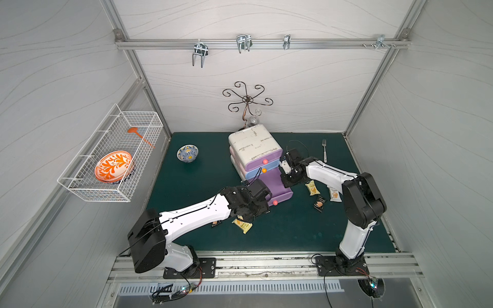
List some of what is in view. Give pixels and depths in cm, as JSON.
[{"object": "black cookie packet", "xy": [319, 205], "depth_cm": 90.9}, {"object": "orange patterned plate", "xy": [115, 166], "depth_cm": 65.2}, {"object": "brown wire mug tree", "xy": [249, 101], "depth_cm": 94.3}, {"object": "white wire basket", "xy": [118, 151], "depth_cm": 64.0}, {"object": "orange spatula", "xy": [133, 129], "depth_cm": 79.4}, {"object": "white vent strip", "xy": [202, 287], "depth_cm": 70.9}]
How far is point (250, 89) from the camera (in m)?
0.994
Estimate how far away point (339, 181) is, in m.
0.547
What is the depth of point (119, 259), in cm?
77.4
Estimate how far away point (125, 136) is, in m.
0.777
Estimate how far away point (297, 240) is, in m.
0.824
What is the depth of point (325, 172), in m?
0.618
